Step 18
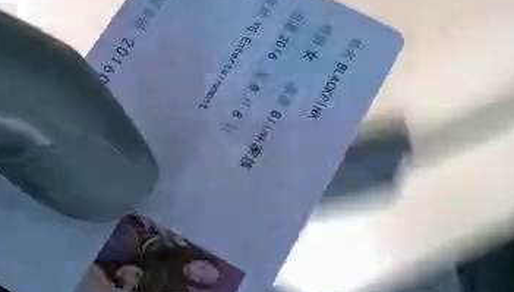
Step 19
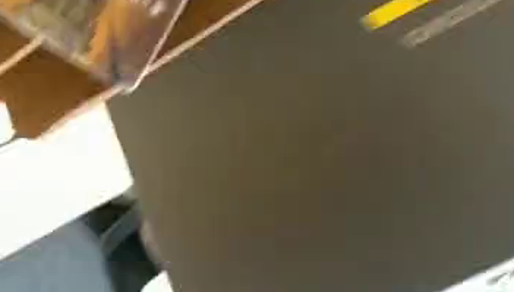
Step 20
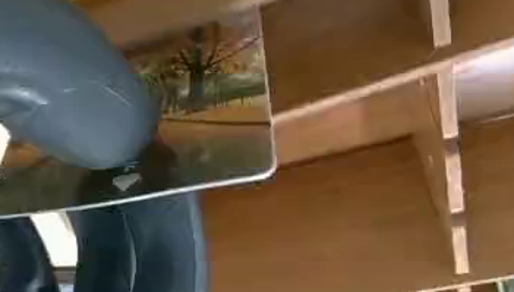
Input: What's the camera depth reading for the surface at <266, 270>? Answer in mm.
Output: approx. 212 mm
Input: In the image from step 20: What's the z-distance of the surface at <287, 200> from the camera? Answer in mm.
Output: approx. 223 mm
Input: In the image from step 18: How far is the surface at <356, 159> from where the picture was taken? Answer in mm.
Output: approx. 330 mm
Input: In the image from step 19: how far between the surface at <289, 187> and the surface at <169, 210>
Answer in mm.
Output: approx. 55 mm
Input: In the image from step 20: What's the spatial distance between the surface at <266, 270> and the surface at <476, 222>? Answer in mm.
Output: approx. 64 mm
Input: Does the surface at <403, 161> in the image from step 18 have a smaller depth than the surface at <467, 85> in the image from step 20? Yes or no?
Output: no
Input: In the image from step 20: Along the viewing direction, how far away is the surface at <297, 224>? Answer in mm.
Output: approx. 218 mm
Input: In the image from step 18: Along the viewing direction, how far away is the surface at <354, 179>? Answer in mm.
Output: approx. 338 mm
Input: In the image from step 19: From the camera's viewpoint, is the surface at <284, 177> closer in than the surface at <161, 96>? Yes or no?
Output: yes
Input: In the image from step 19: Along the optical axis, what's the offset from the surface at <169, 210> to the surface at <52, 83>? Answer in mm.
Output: approx. -64 mm
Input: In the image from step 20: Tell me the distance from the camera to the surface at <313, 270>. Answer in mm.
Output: approx. 209 mm
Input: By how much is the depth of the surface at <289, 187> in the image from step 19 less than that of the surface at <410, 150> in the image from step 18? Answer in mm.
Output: 59 mm
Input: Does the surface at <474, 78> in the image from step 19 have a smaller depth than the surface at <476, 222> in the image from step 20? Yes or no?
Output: no
